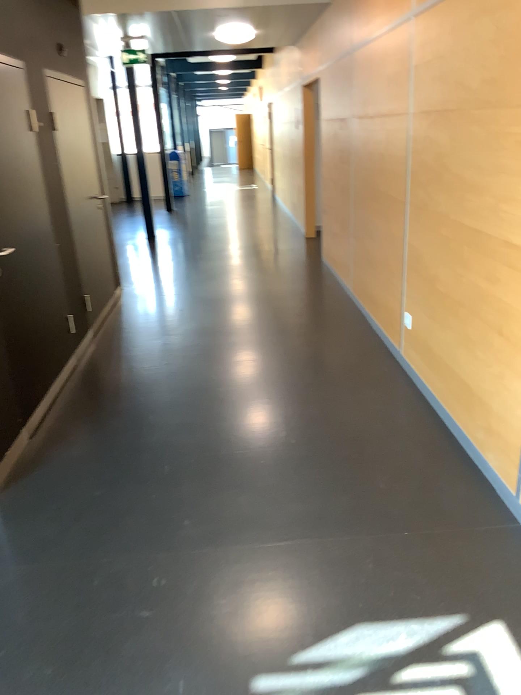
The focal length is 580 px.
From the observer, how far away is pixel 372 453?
2.81 metres

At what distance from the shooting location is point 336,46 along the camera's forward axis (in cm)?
481

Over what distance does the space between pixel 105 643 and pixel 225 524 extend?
66cm

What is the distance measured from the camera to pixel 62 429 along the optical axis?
321cm

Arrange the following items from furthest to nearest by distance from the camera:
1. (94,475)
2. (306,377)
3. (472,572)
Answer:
(306,377) → (94,475) → (472,572)

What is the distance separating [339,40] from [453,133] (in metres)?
2.65

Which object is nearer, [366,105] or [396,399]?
[396,399]

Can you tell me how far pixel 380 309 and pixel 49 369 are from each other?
2258mm

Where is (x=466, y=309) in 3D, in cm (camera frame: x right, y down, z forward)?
(92, -14, 257)

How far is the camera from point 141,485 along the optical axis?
2.66 meters

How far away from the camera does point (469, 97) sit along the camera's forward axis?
2369 mm

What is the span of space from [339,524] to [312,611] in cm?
47

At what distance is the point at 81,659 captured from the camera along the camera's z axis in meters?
1.80

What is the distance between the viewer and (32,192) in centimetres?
377

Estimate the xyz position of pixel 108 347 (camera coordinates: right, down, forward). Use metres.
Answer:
(-1.15, 0.06, 4.38)

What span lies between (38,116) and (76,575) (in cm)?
312

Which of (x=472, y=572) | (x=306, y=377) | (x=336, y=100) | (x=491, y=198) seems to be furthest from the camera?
(x=336, y=100)

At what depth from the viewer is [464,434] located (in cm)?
274

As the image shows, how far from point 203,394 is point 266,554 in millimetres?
1486

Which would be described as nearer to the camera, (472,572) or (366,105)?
(472,572)

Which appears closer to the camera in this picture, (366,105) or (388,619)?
(388,619)

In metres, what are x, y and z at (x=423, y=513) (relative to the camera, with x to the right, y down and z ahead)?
(0.67, 0.71, 2.36)

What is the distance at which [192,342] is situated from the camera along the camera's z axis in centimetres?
441
